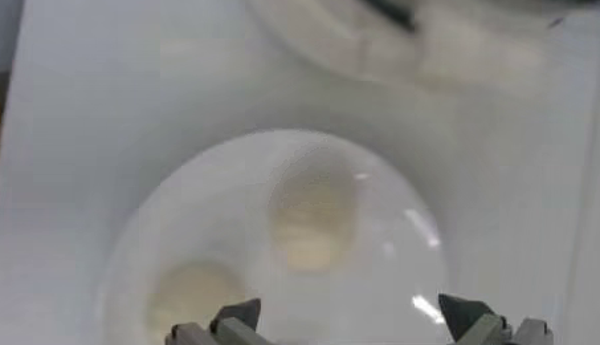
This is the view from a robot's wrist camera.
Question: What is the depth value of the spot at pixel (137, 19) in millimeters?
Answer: The camera is separated from the spot at pixel (137, 19) by 362 mm.

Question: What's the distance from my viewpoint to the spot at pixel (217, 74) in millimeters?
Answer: In this image, the depth of the spot at pixel (217, 74) is roughly 379 mm.

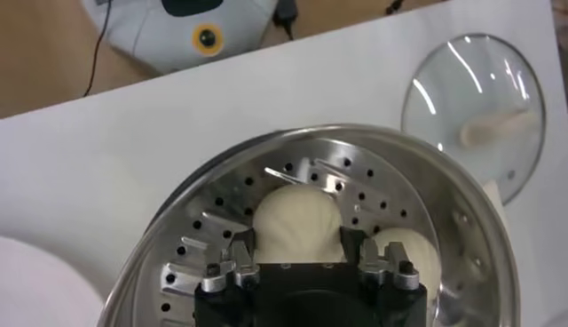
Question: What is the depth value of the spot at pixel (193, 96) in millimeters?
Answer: The camera is separated from the spot at pixel (193, 96) by 362 mm.

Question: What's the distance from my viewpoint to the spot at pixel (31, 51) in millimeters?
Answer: In this image, the depth of the spot at pixel (31, 51) is roughly 943 mm.

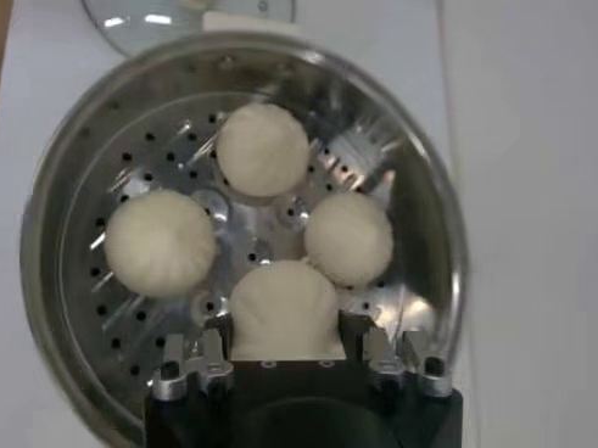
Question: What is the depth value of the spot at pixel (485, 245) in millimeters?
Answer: The camera is separated from the spot at pixel (485, 245) by 585 mm.

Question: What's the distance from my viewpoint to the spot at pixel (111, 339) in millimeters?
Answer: In this image, the depth of the spot at pixel (111, 339) is roughly 268 mm.

